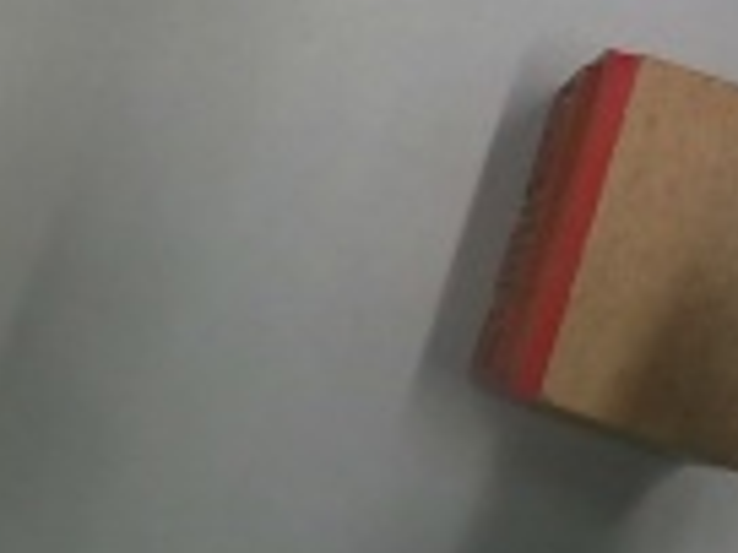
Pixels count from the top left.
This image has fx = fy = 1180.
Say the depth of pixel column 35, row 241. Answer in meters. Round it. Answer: 0.12 m.
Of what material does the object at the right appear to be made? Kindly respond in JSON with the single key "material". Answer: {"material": "wood or fibreboard"}
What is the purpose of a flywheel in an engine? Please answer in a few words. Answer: To store energy and smooth rotation.
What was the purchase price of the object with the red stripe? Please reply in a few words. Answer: The photo cannot show its price.
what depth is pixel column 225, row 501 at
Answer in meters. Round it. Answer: 0.12 m.
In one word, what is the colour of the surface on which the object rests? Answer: Grey
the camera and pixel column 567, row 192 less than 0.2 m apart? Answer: Yep.
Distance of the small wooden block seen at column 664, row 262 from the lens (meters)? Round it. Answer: 0.12 m.
